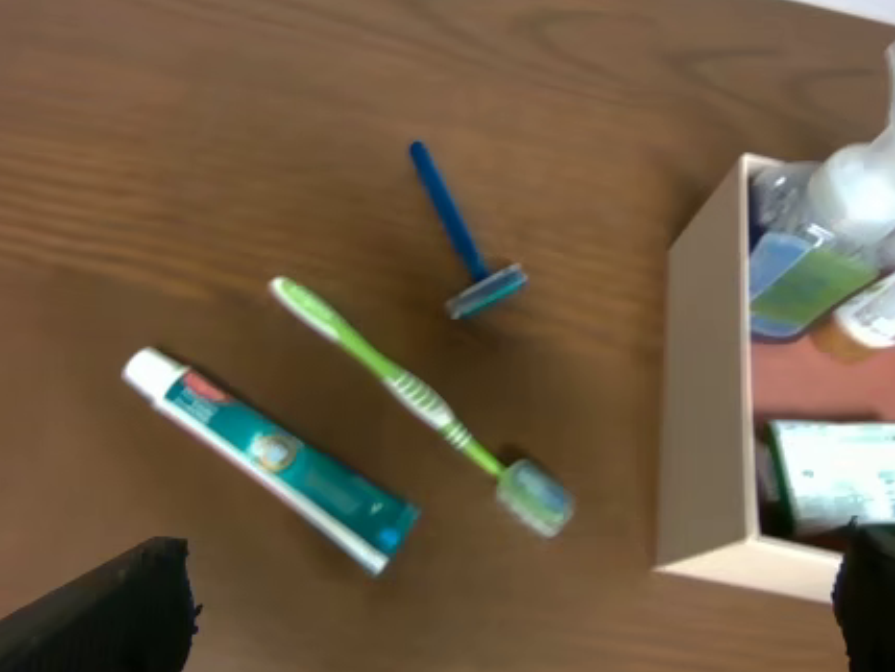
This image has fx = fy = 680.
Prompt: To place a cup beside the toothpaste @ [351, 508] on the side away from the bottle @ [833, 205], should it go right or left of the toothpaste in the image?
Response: left

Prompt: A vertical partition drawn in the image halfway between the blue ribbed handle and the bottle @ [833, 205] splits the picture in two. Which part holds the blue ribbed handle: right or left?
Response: left

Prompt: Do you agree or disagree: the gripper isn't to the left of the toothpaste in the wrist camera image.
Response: agree

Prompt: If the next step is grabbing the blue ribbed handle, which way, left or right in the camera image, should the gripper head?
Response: left

